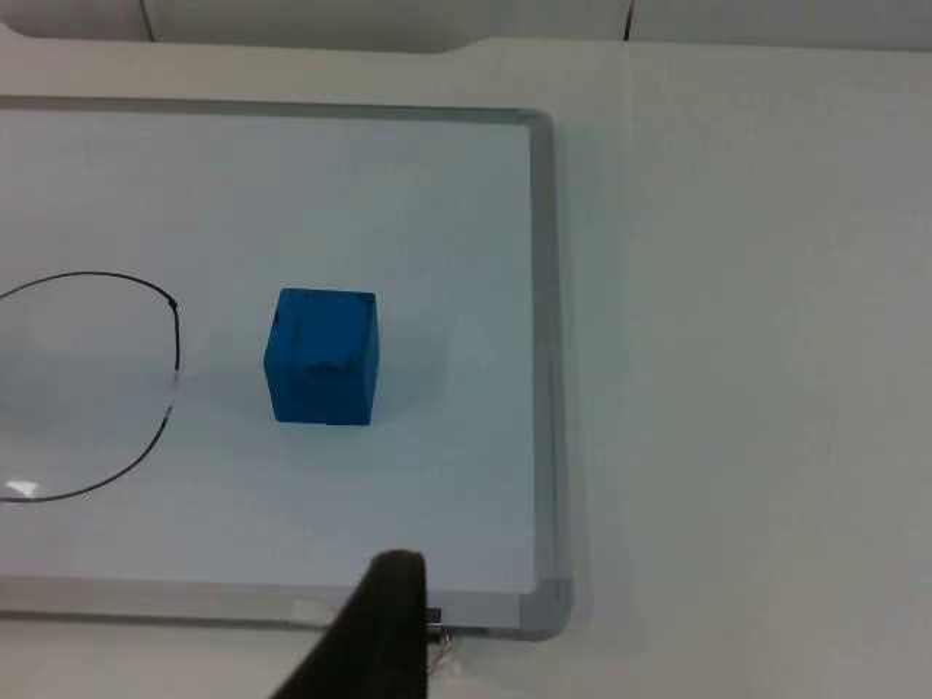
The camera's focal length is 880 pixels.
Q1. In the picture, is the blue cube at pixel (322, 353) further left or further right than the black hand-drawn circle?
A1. Right

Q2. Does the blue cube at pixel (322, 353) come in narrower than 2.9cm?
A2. No

